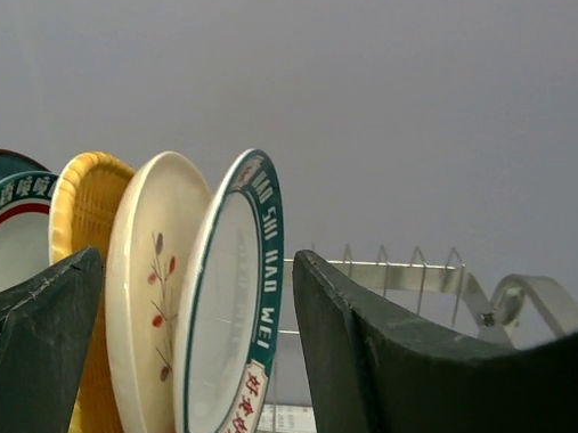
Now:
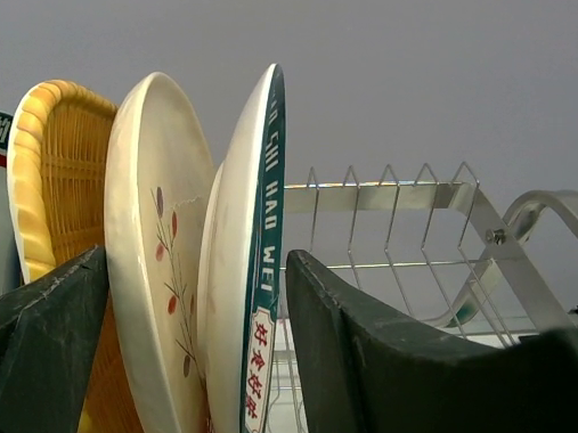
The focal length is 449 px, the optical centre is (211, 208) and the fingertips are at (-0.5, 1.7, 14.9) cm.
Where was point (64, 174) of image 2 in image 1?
[94, 219]
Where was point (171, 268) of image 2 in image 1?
[162, 295]
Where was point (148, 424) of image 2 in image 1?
[123, 414]
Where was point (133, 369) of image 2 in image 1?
[114, 366]
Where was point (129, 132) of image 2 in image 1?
[136, 186]
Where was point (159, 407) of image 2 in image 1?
[129, 398]
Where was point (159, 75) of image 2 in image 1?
[172, 154]
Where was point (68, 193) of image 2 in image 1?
[96, 233]
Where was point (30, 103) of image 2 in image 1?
[74, 163]
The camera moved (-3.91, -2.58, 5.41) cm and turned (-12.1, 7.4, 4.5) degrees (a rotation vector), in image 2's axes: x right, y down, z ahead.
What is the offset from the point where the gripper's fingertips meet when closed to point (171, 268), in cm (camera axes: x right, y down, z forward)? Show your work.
Match in image 1: (162, 295)
Lens distortion: small
Corrected for the turn = (162, 295) rotated by (12.1, -7.4, -4.5) degrees = (107, 206)
Parallax in x = 107 - 171 = -64 px
Pixels from centre = 107 - 211 = -104 px
Depth = (focal length * move right - pixels from centre * move ahead) / parallax = (449 * (-3.91) - (-104) * 5.41) / (-64) = (-1755.59 - (-562.64)) / (-64) = -1192.95 / (-64) = 18.6 cm
Right of the camera = (x - centre x) * depth / focal length = (171 - 211) * 18.6 / 449 = -1.7 cm
Down from the camera = (y - centre y) * depth / focal length = (268 - 208) * 18.6 / 449 = 2.5 cm
Offset = (right, down, depth) - fingertips = (-1.7, 2.5, 18.6) - (-0.5, 1.7, 14.9) = (-1.2, 0.8, 3.7) cm
If I closed now, would that point be between the fingertips? no
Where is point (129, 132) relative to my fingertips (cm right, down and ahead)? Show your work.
Match in image 1: (136, 186)
Lens distortion: small
Corrected for the turn = (136, 186) rotated by (12.1, -7.4, -4.5) degrees = (66, 95)
Parallax in x = 66 - 129 = -63 px
Pixels from centre = 66 - 211 = -145 px
Depth = (focal length * move right - pixels from centre * move ahead) / parallax = (449 * (-3.91) - (-145) * 5.41) / (-63) = (-1755.59 - (-784.45)) / (-63) = -971.14 / (-63) = 15.4 cm
Right of the camera = (x - centre x) * depth / focal length = (129 - 211) * 15.4 / 449 = -2.8 cm
Down from the camera = (y - centre y) * depth / focal length = (132 - 208) * 15.4 / 449 = -2.6 cm
Offset = (right, down, depth) - fingertips = (-2.8, -2.6, 15.4) - (-0.5, 1.7, 14.9) = (-2.3, -4.3, 0.5) cm
If I closed now, would that point be between the fingertips? no
